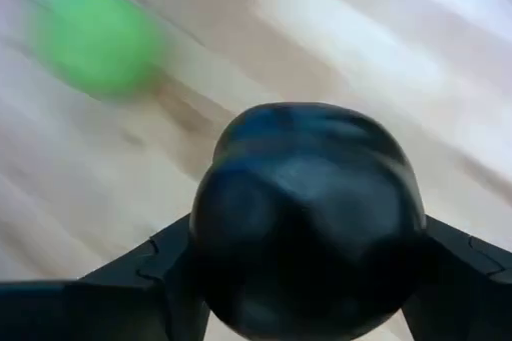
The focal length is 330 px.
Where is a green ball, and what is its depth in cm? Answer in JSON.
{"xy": [95, 35], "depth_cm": 19.6}
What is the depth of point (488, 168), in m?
0.224
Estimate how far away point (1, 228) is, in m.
0.257
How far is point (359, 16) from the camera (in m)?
0.247
